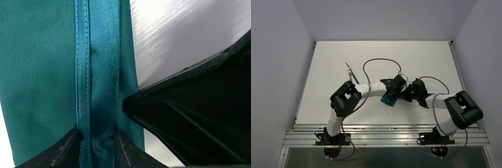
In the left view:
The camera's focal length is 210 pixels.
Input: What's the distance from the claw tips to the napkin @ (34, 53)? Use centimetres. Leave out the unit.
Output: 6.7
